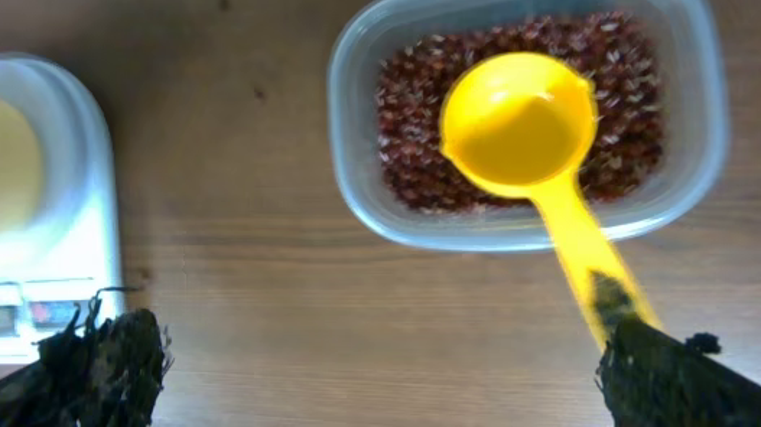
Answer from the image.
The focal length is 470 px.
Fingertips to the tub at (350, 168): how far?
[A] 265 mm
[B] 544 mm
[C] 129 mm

C

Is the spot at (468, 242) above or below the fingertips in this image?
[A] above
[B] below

A

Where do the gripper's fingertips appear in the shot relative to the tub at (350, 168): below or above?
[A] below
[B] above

A

